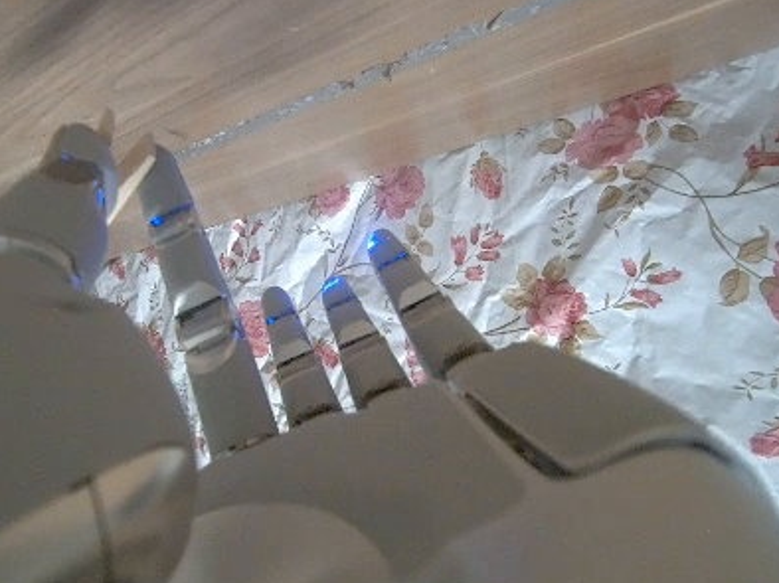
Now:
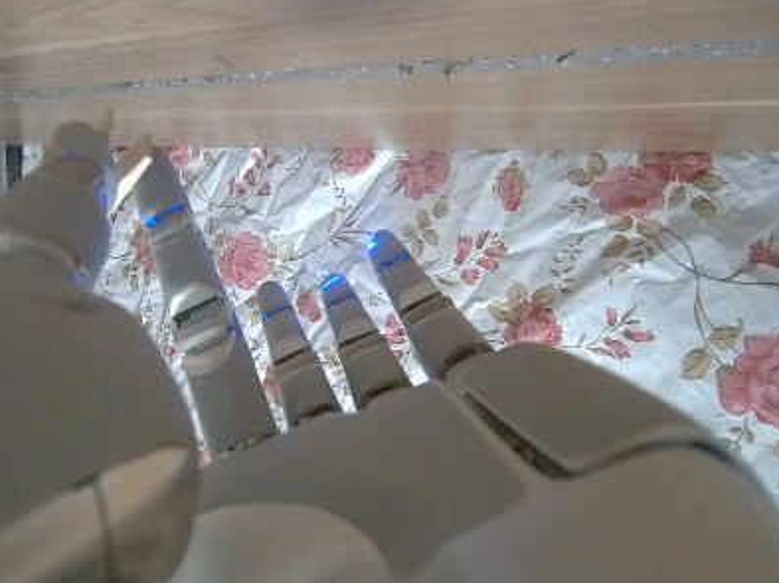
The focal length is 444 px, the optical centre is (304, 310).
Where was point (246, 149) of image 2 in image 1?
[227, 223]
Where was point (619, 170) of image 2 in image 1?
[588, 127]
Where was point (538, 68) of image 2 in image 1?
[472, 41]
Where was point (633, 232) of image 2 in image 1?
[622, 178]
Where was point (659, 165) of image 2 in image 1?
[624, 109]
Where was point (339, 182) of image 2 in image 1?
[322, 226]
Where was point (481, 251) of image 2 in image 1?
[478, 246]
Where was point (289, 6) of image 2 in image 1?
[218, 53]
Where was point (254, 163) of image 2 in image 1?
[238, 234]
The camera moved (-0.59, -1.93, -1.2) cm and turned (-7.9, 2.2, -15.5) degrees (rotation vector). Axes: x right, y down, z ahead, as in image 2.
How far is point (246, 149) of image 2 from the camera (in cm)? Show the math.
Match in image 1: (227, 223)
Lens distortion: small, but non-square pixels can throw off triangulation
Estimated depth ~ 61.7 cm
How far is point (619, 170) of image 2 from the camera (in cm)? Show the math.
Match in image 1: (588, 127)
Lens distortion: small, but non-square pixels can throw off triangulation
Estimated depth ~ 44.1 cm
